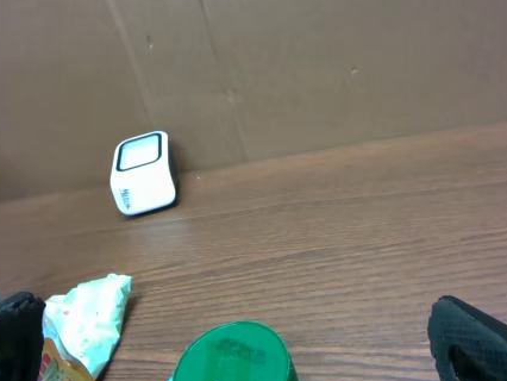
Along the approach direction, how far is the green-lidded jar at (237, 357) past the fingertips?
7.7 centimetres

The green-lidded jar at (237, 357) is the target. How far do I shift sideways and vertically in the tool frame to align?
left 0.5 centimetres / down 10.8 centimetres

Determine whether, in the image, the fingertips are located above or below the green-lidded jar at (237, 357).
above

